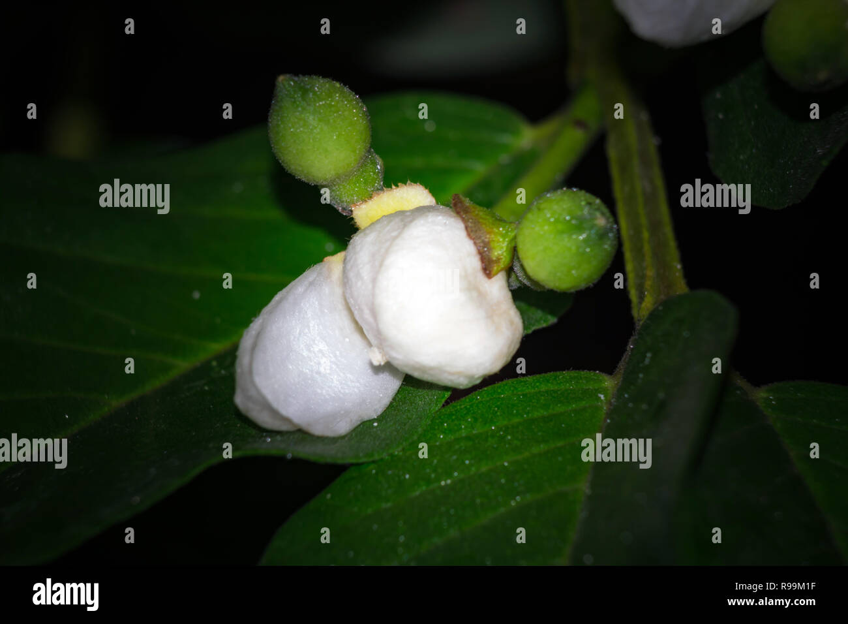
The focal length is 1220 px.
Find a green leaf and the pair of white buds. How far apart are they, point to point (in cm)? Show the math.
Green leaf: at (464, 484), depth ≈ 12.9 cm
Pair of white buds: at (378, 326), depth ≈ 12.0 cm
Difference across the image ≈ 1.9 cm
Depth difference = 12.9 - 12.0 = 0.9 cm
Straight-line distance = √(difference across the image² + depth difference²) = √(1.9² + 0.9²) = 2.1 cm
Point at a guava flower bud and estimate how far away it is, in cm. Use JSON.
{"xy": [311, 361], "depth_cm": 12.6}
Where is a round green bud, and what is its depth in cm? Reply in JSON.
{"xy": [317, 128], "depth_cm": 12.5}
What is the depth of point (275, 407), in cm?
12.6
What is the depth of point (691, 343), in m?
0.120
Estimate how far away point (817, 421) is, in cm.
13.2
